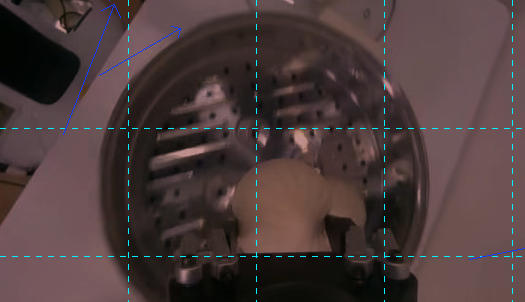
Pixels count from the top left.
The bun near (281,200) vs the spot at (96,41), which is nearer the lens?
the bun near (281,200)
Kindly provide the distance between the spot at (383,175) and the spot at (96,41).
about 97.0 centimetres
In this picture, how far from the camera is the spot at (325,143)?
about 36.9 centimetres
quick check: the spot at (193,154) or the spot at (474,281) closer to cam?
the spot at (193,154)
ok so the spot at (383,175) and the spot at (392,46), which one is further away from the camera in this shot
the spot at (392,46)
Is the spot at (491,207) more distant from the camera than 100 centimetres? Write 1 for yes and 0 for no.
0
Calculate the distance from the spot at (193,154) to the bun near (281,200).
about 14.7 centimetres
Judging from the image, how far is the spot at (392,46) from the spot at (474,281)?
about 44.4 centimetres
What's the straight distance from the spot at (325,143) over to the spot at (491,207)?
about 40.6 centimetres
